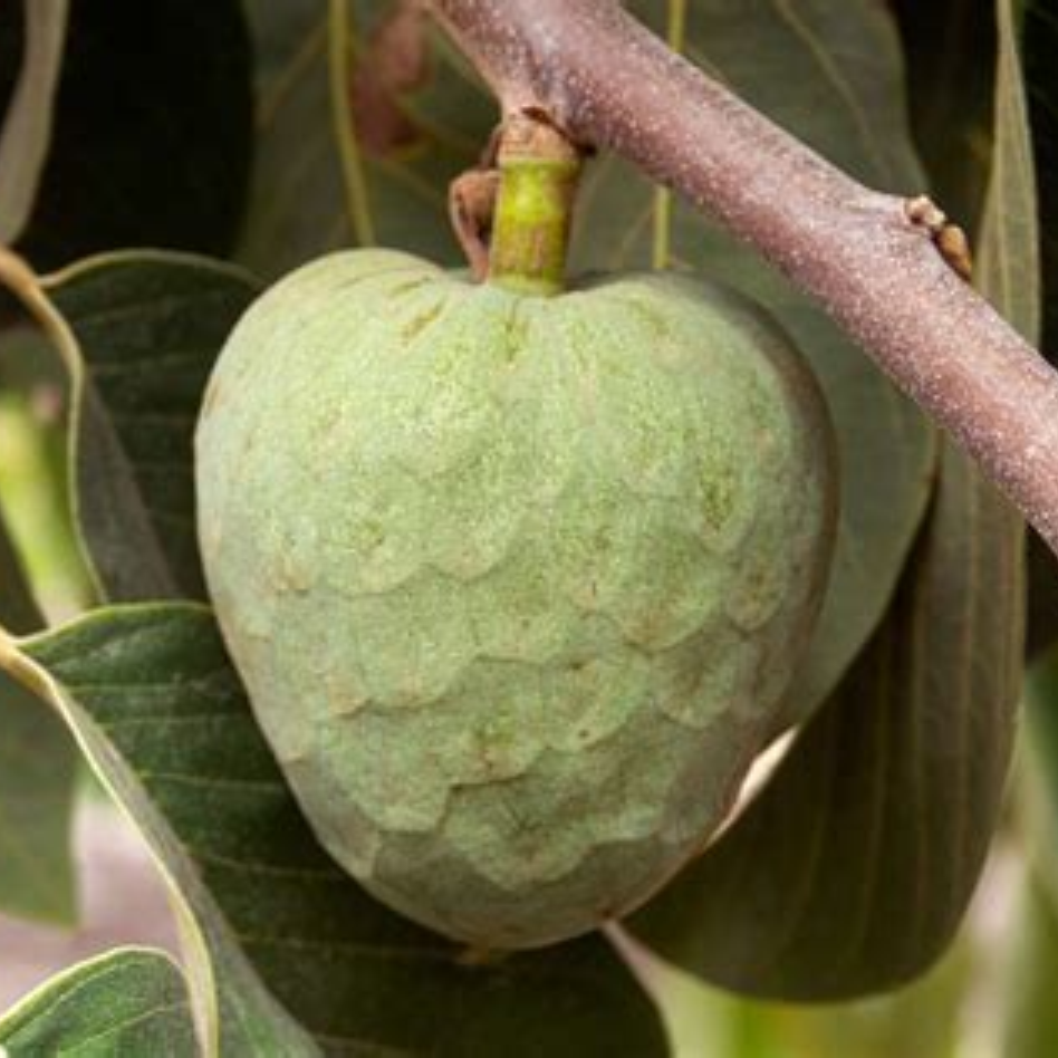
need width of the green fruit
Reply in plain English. It's about 9.2 centimetres across.
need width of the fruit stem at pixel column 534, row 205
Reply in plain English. It's about 1.1 centimetres across.
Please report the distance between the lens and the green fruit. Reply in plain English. The green fruit sits about 59.5 centimetres away.
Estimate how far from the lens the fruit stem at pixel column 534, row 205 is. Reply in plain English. I'd say 62.1 centimetres.
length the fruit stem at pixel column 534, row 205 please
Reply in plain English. Estimated 2.5 centimetres.
